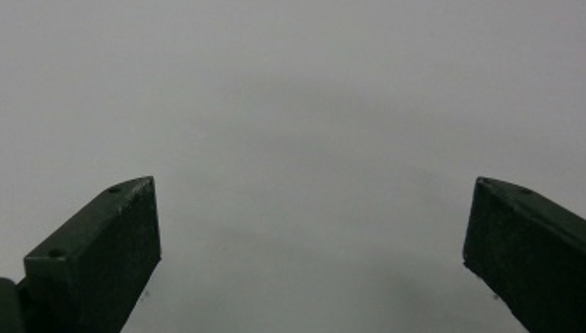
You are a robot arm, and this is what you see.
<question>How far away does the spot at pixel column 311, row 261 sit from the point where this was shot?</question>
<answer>about 12.3 centimeters</answer>
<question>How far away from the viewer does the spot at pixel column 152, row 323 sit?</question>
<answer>about 10.9 centimeters</answer>
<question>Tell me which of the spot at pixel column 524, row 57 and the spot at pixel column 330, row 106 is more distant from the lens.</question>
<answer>the spot at pixel column 524, row 57</answer>
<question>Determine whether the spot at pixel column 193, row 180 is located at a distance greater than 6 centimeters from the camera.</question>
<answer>yes</answer>
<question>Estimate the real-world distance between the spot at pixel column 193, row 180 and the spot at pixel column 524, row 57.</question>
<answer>about 16.4 centimeters</answer>
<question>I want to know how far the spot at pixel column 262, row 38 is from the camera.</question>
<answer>about 17.5 centimeters</answer>
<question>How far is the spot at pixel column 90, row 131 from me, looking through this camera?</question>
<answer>about 14.1 centimeters</answer>
